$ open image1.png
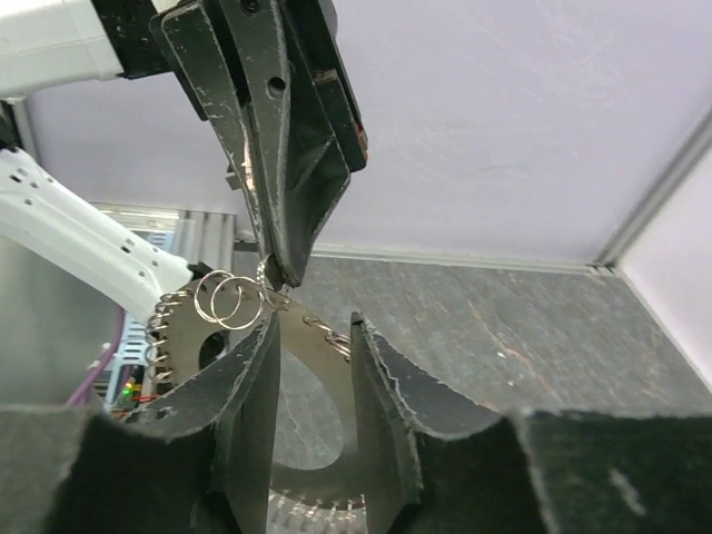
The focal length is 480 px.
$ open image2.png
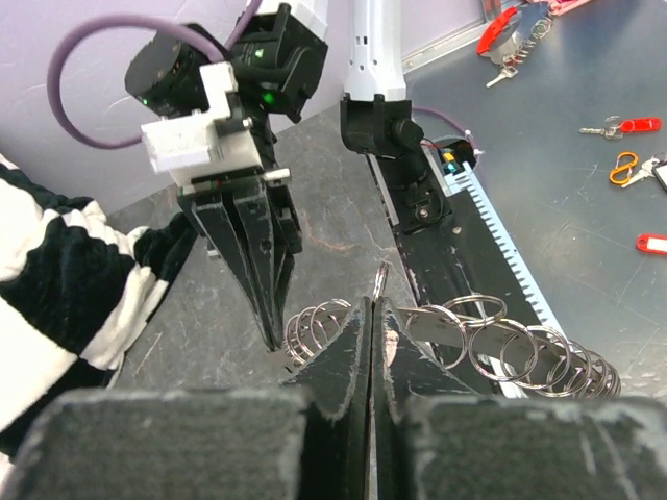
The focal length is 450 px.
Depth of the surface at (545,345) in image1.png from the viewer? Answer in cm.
Its depth is about 73.1 cm.
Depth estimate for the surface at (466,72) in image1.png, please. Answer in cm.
Its depth is about 67.7 cm.
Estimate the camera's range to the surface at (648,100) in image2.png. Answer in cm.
I'd estimate 54.3 cm.
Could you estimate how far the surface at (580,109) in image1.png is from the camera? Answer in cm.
About 74.4 cm.
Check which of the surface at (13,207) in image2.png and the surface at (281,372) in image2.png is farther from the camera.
The surface at (13,207) in image2.png, by depth.
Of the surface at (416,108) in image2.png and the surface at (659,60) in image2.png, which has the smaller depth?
The nearer one is the surface at (659,60) in image2.png.
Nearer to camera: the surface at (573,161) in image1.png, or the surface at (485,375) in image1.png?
The surface at (485,375) in image1.png is closer to the camera.
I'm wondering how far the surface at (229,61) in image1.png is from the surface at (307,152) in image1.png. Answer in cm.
5.2 cm or so.
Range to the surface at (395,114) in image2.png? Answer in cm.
I'd say 52.5 cm.
